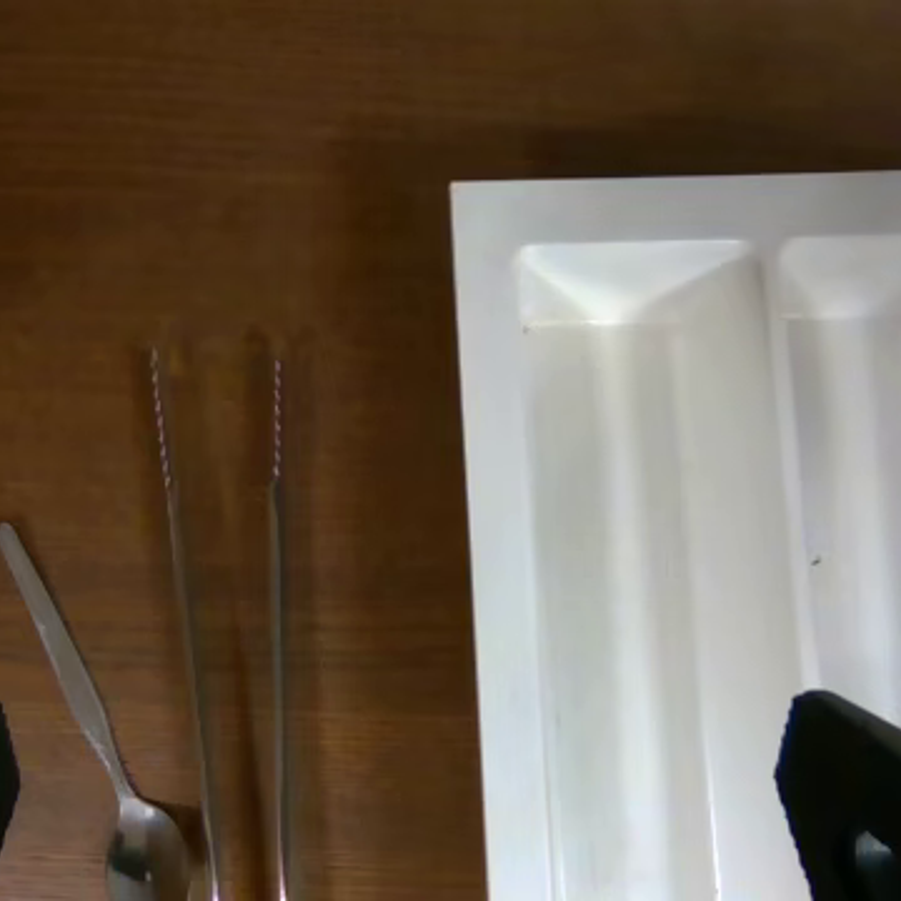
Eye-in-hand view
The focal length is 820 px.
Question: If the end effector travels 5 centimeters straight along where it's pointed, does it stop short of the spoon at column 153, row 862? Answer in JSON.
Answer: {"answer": true}

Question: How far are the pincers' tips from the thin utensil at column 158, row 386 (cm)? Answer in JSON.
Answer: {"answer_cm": 20.7}

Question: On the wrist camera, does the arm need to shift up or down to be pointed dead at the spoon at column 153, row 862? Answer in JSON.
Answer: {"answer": "down"}

